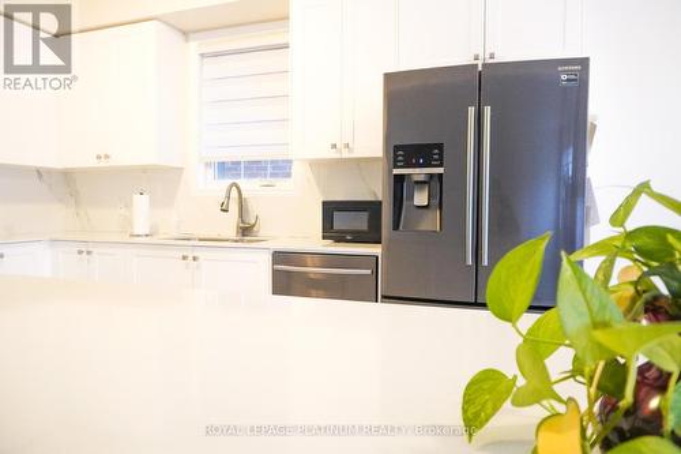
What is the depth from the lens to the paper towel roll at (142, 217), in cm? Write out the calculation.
Edge pixels: (141, 191), (140, 236)
True size across the view: about 35.3 cm
Apparent size = sqrt((141 - 140)^2 + (236 - 191)^2) = 45 px
Focal length: about 420 px
Distance from the camera = focal length * true size / apparent size = 420 * 35.3 / 45 = 329.5 cm
